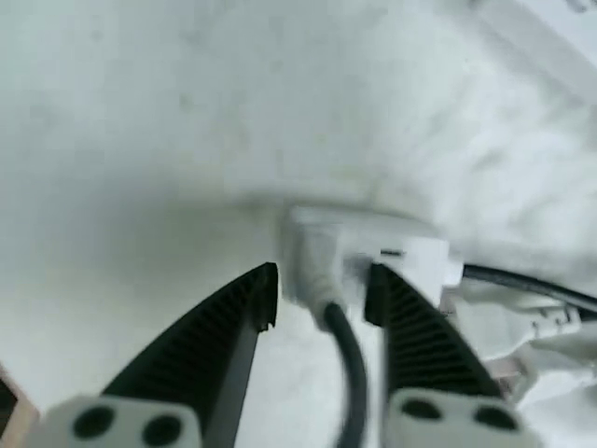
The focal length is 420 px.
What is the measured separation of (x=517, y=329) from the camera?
0.13 meters

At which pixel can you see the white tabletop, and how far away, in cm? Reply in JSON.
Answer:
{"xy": [141, 140], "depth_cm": 12.7}

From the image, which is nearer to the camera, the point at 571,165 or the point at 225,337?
the point at 225,337

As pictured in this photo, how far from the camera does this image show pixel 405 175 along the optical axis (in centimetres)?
12.9

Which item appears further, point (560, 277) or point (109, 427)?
point (560, 277)

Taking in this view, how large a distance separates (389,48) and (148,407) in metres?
0.11

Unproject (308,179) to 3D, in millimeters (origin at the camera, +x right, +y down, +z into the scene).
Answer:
(5, -12, 129)

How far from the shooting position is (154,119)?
0.412 ft

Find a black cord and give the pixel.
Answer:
(350, 374)

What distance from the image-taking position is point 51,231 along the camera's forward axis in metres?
0.13

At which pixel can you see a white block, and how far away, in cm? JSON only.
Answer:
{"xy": [415, 257], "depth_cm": 12.9}

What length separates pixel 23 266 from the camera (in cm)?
13.6

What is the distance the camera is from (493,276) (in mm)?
131

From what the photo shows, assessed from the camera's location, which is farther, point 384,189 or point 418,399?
point 384,189

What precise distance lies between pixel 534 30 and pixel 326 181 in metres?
0.07

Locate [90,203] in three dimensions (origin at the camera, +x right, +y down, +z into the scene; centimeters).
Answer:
(-6.3, -0.4, 13.1)

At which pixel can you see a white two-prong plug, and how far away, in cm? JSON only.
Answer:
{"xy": [316, 250], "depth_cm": 12.1}

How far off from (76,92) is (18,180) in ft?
0.11

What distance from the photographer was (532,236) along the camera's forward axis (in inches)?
5.25

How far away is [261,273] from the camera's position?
0.403 feet

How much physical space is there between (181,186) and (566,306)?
124mm
